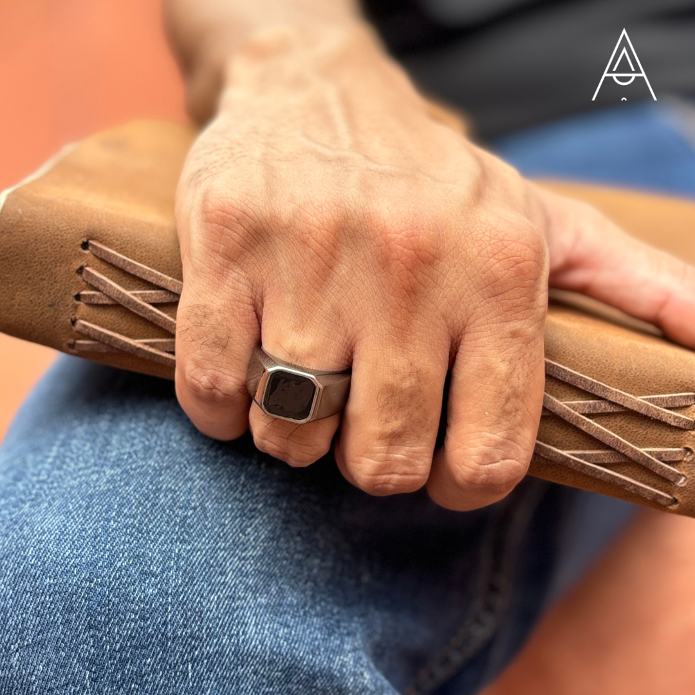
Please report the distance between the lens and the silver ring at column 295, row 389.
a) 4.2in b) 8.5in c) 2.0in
b)

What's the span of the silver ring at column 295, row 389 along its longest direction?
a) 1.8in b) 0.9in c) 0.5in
b)

